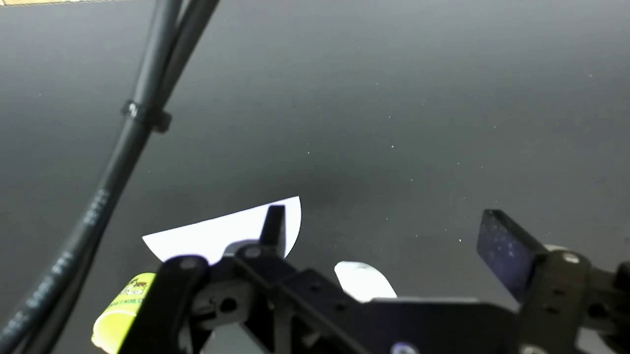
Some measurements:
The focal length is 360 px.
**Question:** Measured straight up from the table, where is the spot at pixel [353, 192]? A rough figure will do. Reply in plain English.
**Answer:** Measured up from the table, the spot at pixel [353, 192] is at 0 centimeters.

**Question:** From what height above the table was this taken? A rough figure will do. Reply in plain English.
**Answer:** The lens's height over the table is 51 centimeters.

